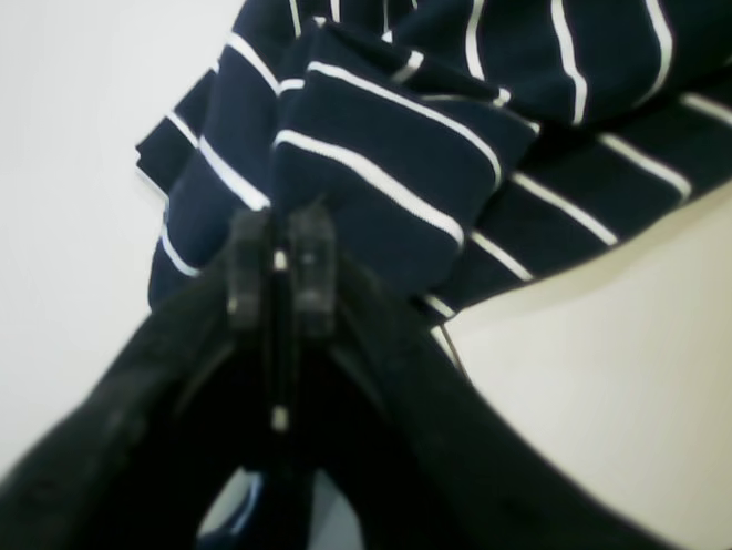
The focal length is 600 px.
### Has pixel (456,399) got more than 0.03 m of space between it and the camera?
yes

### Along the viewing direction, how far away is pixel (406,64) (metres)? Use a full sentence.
The distance between the lens and pixel (406,64) is 0.219 m.

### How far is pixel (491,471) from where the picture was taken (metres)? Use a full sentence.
Pixel (491,471) sits 0.064 m from the camera.

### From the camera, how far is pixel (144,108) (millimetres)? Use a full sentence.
Pixel (144,108) lies at roughly 256 mm from the camera.

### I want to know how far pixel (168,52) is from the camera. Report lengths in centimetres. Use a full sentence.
From the viewpoint of this photo, pixel (168,52) is 26.2 cm away.

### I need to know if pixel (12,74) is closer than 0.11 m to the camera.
no

